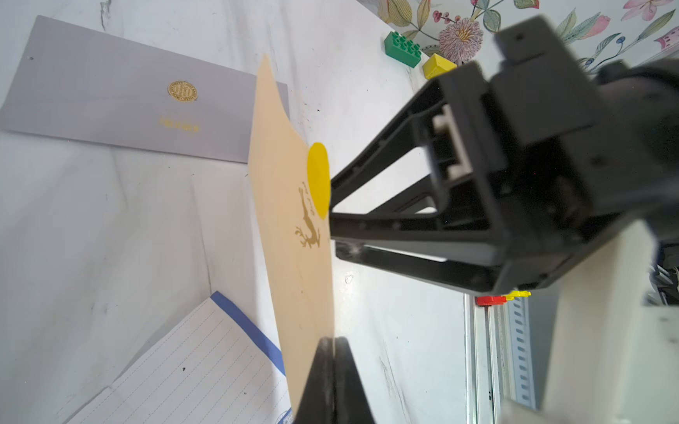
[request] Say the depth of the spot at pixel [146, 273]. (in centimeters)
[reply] 20.1 cm
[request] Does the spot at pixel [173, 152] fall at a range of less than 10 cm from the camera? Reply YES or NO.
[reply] NO
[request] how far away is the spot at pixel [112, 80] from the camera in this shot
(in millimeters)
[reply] 228 mm
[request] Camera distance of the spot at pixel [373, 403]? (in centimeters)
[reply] 25.5 cm
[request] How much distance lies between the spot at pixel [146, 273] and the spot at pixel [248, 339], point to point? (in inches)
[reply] 3.7 in
